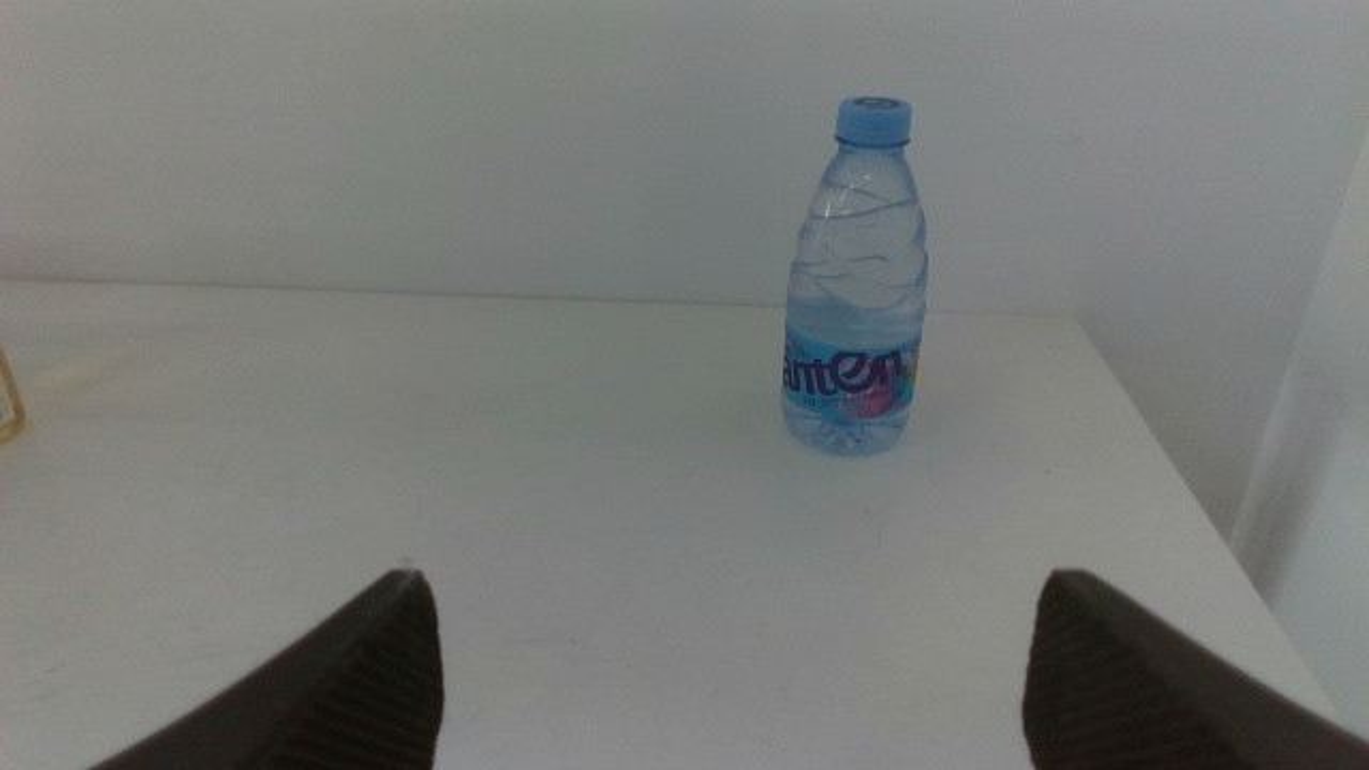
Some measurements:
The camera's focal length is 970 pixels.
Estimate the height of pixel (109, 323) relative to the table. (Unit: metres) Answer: 0.000
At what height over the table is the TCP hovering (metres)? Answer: 0.172
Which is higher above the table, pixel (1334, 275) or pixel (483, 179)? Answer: pixel (483, 179)
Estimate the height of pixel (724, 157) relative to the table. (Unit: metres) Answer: 0.096
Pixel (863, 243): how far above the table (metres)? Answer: 0.110
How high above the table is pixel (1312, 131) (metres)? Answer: 0.127
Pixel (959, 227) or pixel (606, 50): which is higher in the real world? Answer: pixel (606, 50)
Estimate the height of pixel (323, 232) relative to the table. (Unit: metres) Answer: 0.032
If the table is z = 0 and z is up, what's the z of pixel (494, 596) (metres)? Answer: 0.000
